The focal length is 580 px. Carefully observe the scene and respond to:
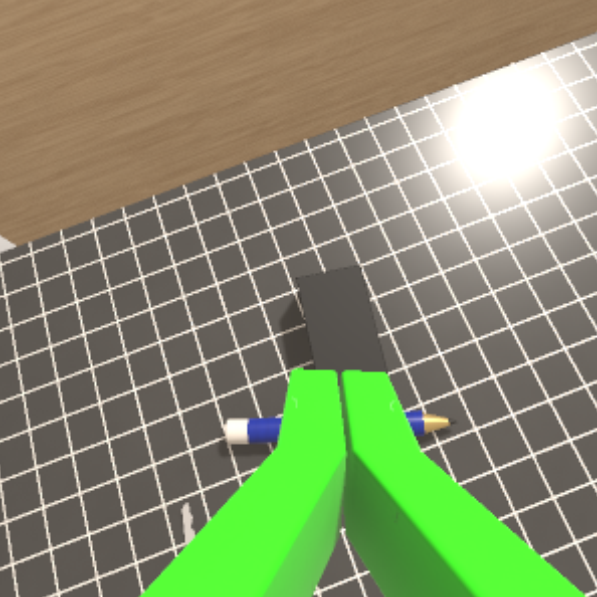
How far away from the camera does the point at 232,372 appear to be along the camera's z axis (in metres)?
0.410

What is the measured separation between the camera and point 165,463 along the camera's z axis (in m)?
0.399

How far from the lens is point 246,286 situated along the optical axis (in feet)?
1.393

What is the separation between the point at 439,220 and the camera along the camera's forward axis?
427 millimetres

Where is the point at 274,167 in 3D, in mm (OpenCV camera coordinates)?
(-19, -105, 447)

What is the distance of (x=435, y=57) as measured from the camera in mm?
941

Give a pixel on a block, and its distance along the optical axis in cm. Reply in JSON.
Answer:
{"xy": [340, 322], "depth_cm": 37.9}

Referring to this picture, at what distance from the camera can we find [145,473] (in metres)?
0.398

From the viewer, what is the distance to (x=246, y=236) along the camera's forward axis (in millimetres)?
434

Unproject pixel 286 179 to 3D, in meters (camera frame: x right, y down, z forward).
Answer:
(-0.010, -0.094, 0.443)

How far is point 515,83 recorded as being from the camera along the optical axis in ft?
1.477
